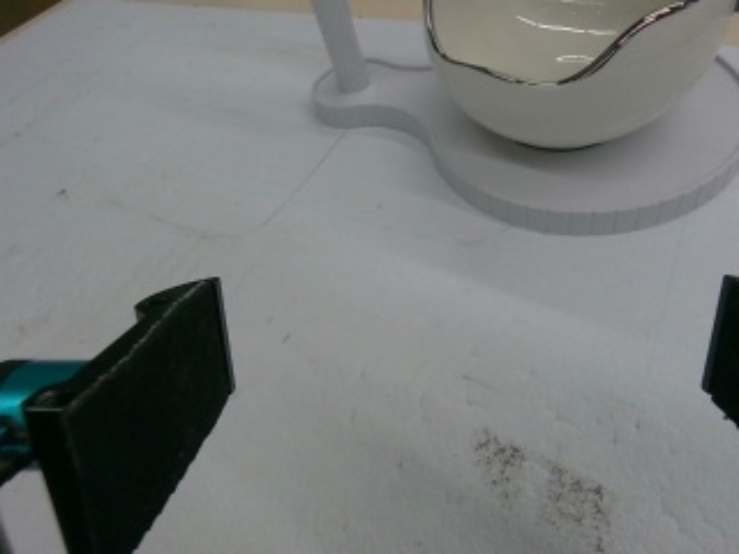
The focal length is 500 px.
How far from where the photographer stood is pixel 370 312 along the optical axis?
0.23m

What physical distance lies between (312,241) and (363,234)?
2.8cm

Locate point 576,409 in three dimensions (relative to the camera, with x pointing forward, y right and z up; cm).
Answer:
(18.3, 7.8, -5.0)

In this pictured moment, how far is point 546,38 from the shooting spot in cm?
26.6

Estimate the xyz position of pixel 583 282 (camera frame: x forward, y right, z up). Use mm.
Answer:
(215, 95, -3)

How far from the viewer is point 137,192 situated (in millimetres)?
334

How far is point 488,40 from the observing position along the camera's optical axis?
0.866 feet

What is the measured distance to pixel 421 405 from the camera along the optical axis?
0.657ft

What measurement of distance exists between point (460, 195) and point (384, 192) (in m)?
0.04

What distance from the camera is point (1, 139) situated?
1.394 ft

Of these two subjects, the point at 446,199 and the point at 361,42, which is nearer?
the point at 446,199

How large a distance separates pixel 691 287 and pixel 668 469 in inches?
3.16

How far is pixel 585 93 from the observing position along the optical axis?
0.19 metres

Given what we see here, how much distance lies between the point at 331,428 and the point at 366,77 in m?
0.22

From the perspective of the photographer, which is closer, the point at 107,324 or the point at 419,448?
the point at 419,448

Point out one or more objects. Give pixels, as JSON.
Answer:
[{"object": "bowl", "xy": [569, 63]}]

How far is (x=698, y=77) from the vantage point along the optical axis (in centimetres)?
20.4

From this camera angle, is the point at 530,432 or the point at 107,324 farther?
the point at 107,324
